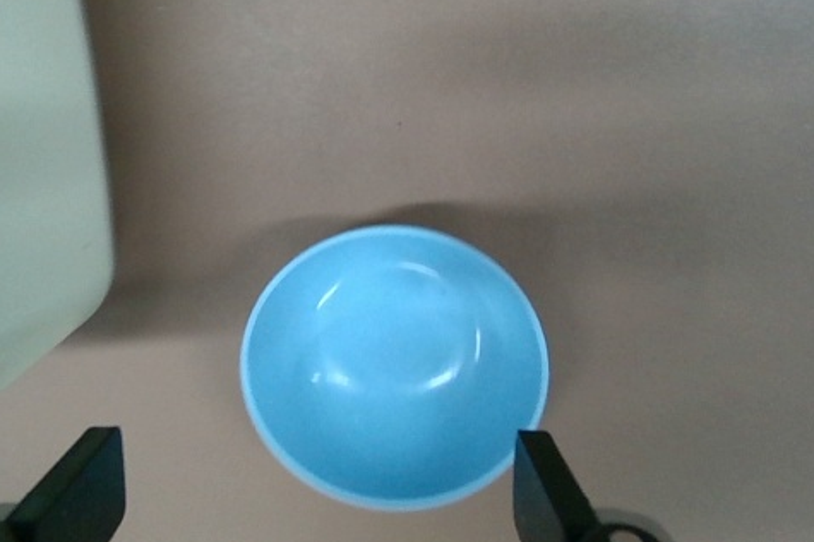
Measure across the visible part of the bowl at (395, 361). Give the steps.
Real size ≈ 13.0 cm
Opposite edges: (314, 488), (472, 247)
Size in pixels = √((472 - 314)² + (488 - 247)²) = 288 px
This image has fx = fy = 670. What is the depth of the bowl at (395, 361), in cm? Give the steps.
Depth = focal length · real size / size in pixels = 670 · 13.0 / 288 = 30.2 cm
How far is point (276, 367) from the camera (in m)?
0.307
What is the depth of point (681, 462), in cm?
34.1
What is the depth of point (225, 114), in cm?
31.5
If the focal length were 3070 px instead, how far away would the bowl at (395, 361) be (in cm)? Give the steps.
Depth = focal length · real size / size in pixels = 3070 · 13.0 / 288 = 138.6 cm
